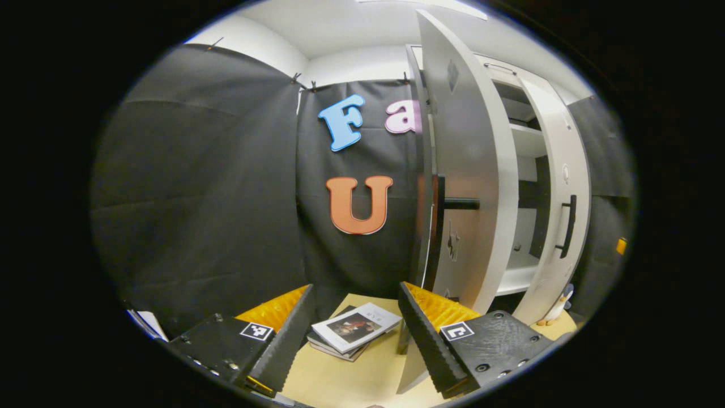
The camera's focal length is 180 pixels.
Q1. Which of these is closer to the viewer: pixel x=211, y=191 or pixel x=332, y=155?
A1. pixel x=211, y=191

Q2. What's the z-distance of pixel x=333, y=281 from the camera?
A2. about 1019 mm

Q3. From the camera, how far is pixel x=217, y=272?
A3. about 479 mm

